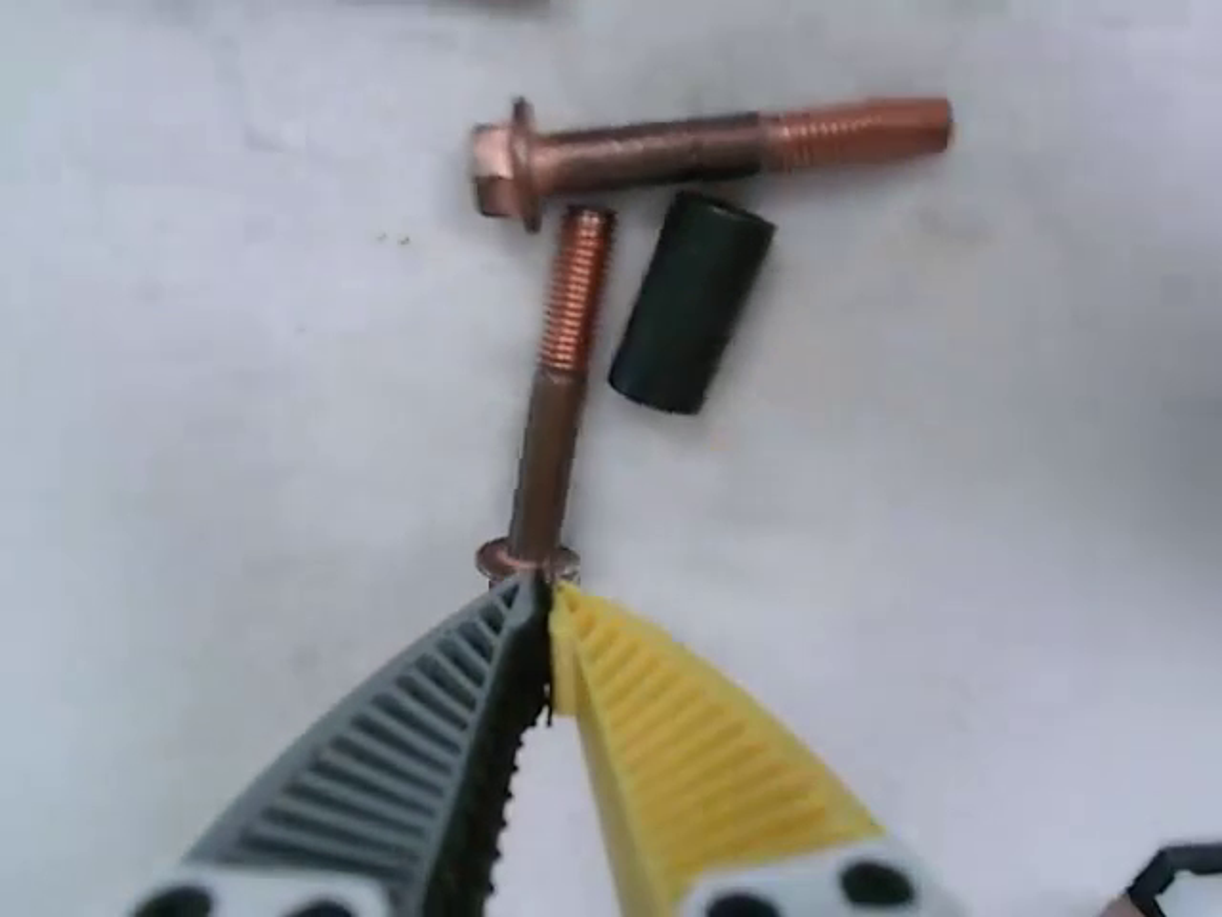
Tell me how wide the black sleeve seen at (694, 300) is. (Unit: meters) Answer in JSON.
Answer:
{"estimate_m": 0.020}
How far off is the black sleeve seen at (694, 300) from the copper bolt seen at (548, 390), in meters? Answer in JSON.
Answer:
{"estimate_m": 0.035}
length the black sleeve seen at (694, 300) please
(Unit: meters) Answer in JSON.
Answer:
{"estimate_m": 0.041}
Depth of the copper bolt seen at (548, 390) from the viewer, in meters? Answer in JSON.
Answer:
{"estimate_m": 0.173}
